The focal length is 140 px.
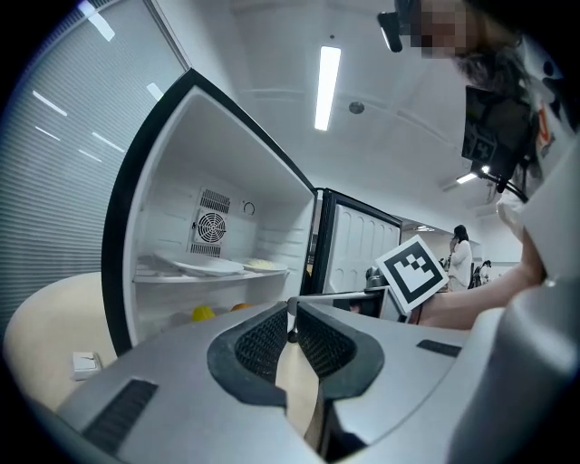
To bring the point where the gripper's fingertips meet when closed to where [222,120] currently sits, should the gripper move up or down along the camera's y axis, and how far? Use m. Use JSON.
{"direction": "up", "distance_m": 0.211}

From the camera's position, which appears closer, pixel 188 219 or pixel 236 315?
pixel 236 315

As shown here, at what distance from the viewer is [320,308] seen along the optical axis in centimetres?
9.2

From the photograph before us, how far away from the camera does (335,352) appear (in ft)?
0.20

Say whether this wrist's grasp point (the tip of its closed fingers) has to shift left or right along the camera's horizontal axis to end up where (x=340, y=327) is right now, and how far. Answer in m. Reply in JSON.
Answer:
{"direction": "right", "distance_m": 0.019}

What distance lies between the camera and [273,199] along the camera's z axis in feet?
1.46

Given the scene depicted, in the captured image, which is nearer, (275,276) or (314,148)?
(275,276)

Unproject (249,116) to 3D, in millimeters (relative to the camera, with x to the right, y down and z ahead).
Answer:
(-65, -181, 169)

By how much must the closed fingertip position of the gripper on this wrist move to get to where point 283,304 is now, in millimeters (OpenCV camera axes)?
(-15, 3, -10)

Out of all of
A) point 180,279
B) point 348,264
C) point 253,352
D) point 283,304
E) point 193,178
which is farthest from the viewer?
point 348,264

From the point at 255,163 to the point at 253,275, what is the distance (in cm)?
23.2

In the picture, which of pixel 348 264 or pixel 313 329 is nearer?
pixel 313 329

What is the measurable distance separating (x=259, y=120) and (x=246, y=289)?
300.9 centimetres

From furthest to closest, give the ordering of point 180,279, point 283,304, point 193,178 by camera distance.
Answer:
point 193,178 → point 180,279 → point 283,304

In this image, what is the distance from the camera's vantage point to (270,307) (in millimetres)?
95

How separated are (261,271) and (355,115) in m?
2.92

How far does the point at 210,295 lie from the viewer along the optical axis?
342 mm

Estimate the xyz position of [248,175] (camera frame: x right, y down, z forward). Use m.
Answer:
(-0.103, -0.139, 0.307)

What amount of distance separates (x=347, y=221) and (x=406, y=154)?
341.8 centimetres

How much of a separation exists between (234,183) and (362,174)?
2.98 metres

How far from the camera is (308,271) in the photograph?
15.02 inches

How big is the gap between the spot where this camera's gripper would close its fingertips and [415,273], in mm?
124

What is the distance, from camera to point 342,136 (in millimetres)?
2393

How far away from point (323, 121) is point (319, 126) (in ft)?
0.34

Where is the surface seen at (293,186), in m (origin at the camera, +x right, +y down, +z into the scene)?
(0.004, -0.121, 0.341)

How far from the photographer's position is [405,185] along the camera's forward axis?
8.154 ft

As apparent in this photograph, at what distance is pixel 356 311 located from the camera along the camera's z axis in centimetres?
13.0
